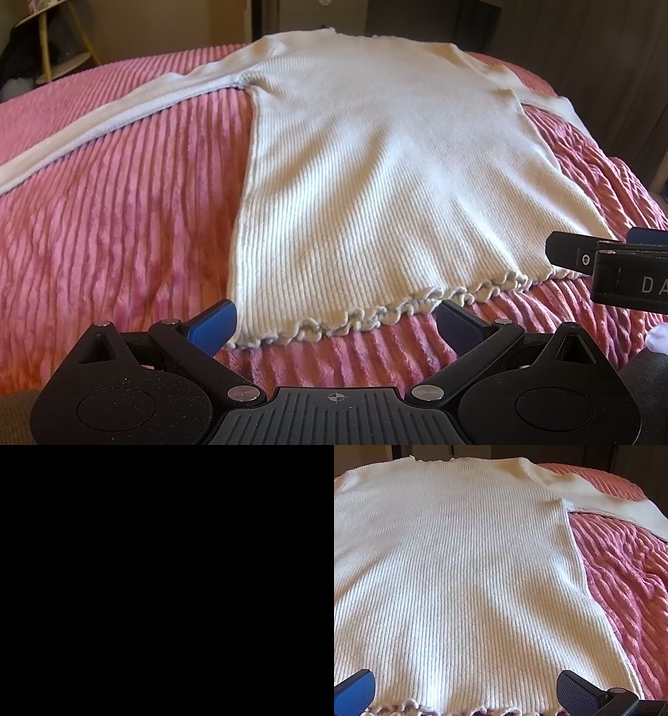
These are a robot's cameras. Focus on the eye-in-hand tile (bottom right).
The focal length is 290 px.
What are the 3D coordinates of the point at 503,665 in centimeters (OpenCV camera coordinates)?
(0.2, 6.7, 22.4)

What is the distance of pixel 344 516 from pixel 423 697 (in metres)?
0.322

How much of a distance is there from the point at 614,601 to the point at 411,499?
326mm

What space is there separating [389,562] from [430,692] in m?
0.165

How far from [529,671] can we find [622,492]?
0.464m

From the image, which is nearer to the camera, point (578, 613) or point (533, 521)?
point (578, 613)

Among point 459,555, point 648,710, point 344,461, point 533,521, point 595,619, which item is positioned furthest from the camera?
point 344,461

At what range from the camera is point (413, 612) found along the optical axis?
0.843 feet

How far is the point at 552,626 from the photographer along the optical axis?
254 millimetres

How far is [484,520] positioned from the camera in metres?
0.385

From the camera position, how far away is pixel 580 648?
0.776 ft

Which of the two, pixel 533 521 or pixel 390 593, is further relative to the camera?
pixel 533 521

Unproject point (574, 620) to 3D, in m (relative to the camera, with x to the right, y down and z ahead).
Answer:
(0.066, 0.035, 0.255)

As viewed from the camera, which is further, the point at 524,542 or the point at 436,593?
the point at 524,542

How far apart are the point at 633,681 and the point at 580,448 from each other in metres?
2.008

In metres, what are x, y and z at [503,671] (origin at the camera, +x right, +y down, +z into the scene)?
(0.003, 0.070, 0.220)

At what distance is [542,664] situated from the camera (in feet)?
0.731

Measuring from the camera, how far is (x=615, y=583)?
12.45 inches

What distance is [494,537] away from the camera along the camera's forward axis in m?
0.353

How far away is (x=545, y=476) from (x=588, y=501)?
0.107 metres

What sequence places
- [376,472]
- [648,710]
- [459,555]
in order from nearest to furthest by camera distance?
[648,710] < [459,555] < [376,472]

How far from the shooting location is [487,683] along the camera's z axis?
0.210 meters

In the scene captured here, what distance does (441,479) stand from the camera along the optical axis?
1.620ft
